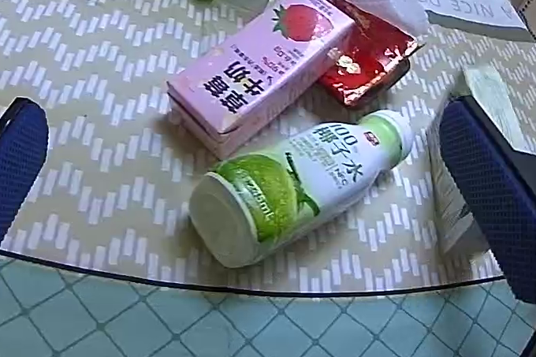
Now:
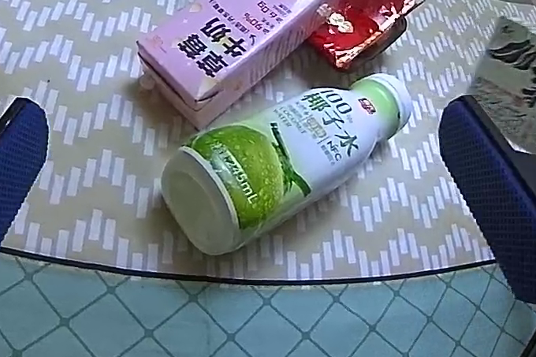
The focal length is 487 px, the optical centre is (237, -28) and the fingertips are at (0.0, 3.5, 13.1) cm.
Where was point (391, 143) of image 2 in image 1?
[395, 172]
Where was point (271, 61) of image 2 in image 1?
[286, 99]
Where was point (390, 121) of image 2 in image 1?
[393, 152]
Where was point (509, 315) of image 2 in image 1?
[505, 329]
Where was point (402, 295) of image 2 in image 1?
[403, 308]
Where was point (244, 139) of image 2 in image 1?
[262, 166]
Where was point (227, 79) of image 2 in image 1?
[247, 115]
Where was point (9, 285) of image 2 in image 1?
[50, 294]
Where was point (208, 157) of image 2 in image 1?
[231, 180]
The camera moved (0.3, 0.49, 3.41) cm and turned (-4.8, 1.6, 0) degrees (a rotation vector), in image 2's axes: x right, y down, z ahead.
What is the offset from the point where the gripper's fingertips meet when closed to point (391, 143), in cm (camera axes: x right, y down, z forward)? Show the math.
In image 1: (395, 172)
Lens distortion: too large to triangulate
Estimated depth ≈ 28.9 cm
Right of the camera ≈ 10.0 cm
Down from the camera ≈ 11.0 cm
From the fingertips = (right, down, depth) - fingertips = (10.0, 11.0, 28.9) - (0.0, 3.5, 13.1) = (10.0, 7.5, 15.8) cm
Would the fingertips close on that exact spot? no
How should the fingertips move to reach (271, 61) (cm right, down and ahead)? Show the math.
In image 1: (286, 99)
Lens distortion: small
Without the rotation = (286, 99) rotated by (4.8, -1.6, 0) degrees = (272, 56)
Parallax in y = 56 - 61 = -5 px, too small to triangulate
Estimated depth ≈ 27.5 cm
Right of the camera = (x - centre x) * depth / focal length = (271 - 237) * 27.5 / 487 = 1.9 cm
Down from the camera = (y - centre y) * depth / focal length = (61 - (-28)) * 27.5 / 487 = 5.0 cm
From the fingertips = (right, down, depth) - fingertips = (1.9, 5.0, 27.5) - (0.0, 3.5, 13.1) = (1.9, 1.5, 14.4) cm
Would the fingertips close on that exact spot? no
